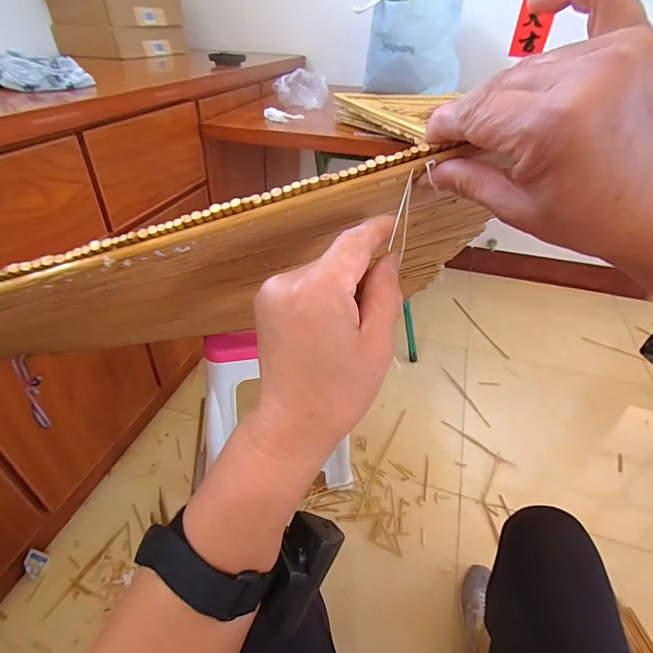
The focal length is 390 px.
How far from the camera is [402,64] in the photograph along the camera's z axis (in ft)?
3.867

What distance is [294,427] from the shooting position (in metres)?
0.189

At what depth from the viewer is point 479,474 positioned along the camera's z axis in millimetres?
987

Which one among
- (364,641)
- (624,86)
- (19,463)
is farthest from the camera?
(364,641)

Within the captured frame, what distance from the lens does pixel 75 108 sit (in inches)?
26.16

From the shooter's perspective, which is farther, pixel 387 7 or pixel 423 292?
pixel 423 292

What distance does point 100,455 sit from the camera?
853 millimetres

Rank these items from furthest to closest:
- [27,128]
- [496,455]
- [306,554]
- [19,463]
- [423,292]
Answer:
[423,292]
[496,455]
[19,463]
[27,128]
[306,554]

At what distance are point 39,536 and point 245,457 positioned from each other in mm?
819

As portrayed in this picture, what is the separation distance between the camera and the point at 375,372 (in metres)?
0.193

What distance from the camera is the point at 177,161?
0.960 m

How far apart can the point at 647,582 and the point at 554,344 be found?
28.27 inches

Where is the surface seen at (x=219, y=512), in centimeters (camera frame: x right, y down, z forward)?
(-5.5, 9.5, 19.5)

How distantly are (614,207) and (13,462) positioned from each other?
33.90 inches

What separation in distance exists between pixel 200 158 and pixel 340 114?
36.8 centimetres

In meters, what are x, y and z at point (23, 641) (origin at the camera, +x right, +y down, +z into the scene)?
(-0.535, 0.557, 0.655)

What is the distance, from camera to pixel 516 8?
125.4cm

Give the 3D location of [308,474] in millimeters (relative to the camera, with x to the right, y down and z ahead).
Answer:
(-9, 76, 196)

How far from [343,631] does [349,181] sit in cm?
83.8

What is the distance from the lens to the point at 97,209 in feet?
2.405

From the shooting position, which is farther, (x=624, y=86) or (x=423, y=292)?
(x=423, y=292)

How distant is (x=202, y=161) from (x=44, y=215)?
0.462 meters

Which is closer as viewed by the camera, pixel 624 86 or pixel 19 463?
pixel 624 86
